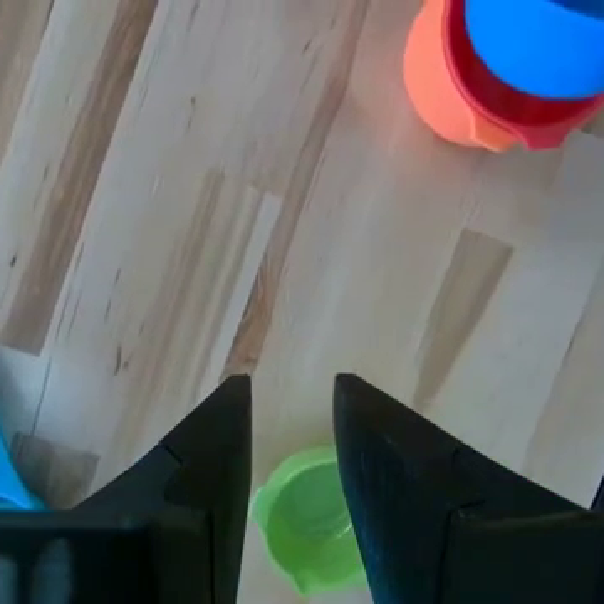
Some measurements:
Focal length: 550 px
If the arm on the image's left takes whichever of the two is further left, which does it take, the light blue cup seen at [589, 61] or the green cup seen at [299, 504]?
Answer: the green cup
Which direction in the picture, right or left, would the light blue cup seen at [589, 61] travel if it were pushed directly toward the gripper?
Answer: left
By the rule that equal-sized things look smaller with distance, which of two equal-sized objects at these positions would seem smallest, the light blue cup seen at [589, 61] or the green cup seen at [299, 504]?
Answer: the green cup
